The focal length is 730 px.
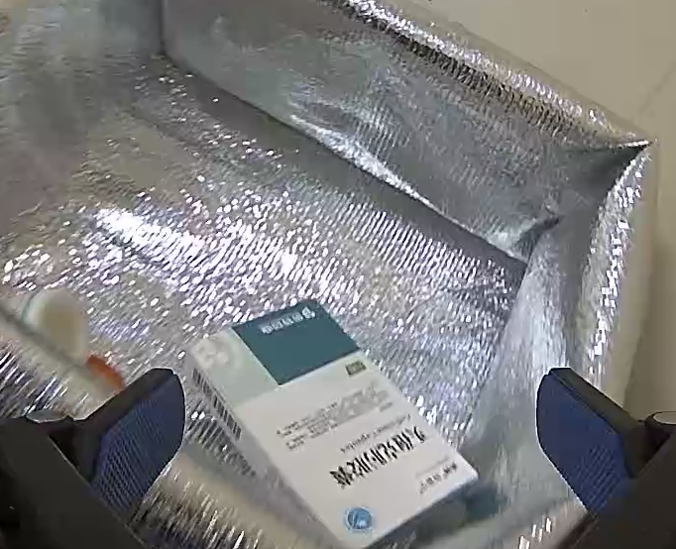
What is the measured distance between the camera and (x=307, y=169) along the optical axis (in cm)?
40.9

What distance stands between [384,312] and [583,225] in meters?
0.114

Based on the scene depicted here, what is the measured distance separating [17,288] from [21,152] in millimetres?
69

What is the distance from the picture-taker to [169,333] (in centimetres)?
36.1

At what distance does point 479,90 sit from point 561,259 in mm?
85

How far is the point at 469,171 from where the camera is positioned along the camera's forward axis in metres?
0.359

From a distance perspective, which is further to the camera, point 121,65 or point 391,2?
point 121,65

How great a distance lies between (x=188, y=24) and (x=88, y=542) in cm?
33.6

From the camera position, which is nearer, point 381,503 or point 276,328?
point 381,503

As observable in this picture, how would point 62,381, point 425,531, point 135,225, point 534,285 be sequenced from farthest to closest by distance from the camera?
1. point 135,225
2. point 534,285
3. point 425,531
4. point 62,381

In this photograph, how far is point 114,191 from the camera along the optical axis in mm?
390

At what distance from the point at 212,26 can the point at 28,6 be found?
96 millimetres

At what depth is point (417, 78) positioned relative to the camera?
1.090ft

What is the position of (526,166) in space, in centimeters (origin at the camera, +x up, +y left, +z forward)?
(5.0, -8.8, 34.1)

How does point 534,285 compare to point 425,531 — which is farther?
point 534,285

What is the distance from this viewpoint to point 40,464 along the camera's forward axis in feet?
0.271

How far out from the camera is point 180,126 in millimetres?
410

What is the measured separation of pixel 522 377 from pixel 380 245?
0.402ft

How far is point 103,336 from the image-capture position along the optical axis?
35.4 centimetres

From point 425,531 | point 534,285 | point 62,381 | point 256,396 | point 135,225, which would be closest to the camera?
point 62,381

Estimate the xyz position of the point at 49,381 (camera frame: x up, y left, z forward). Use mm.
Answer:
(-32, 84, 205)

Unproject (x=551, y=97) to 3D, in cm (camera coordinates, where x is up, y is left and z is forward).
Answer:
(7.8, -9.5, 31.6)

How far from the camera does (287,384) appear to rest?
311 millimetres
